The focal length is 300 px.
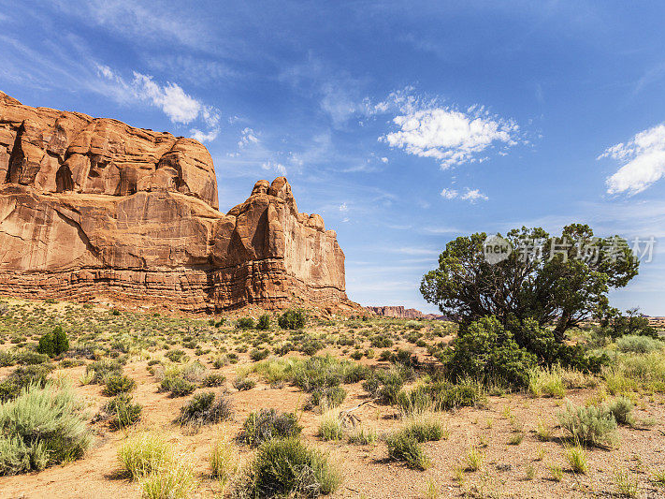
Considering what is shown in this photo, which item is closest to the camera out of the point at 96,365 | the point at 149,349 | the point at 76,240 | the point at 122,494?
the point at 122,494

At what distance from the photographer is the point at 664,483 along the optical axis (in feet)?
14.0

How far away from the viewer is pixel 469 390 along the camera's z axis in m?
8.64

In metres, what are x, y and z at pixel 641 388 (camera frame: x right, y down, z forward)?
(8.71, 3.93, 8.99)

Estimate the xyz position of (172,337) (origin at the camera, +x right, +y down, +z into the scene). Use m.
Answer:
(-13.09, 7.18, 23.71)

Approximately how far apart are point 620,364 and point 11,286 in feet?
200

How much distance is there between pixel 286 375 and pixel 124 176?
177 feet

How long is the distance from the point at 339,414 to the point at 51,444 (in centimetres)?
581

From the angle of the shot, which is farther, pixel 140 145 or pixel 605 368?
pixel 140 145

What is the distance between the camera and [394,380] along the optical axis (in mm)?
10044

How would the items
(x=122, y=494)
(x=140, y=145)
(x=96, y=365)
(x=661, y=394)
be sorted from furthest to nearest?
1. (x=140, y=145)
2. (x=96, y=365)
3. (x=661, y=394)
4. (x=122, y=494)

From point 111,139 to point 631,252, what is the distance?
67.2m

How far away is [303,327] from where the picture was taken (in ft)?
103

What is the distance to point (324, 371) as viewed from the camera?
11.6 metres

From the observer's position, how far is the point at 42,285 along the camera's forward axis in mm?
40435

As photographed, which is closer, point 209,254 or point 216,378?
point 216,378

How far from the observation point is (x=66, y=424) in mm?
5545

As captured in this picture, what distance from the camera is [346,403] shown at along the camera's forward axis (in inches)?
362

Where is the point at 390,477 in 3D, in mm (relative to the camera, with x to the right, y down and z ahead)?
(903, 3630, 4815)

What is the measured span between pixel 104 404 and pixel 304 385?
6.08 meters

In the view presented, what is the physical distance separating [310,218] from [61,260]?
149ft

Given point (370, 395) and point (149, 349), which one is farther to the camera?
point (149, 349)

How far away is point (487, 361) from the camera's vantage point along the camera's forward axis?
1017 cm
